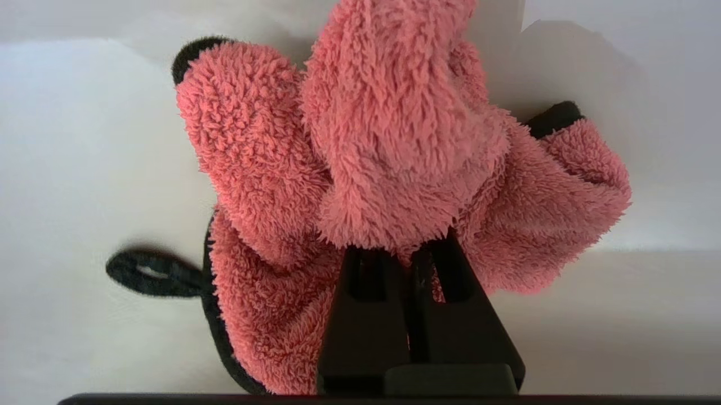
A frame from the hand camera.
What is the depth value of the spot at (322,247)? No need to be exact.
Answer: Roughly 5 inches.
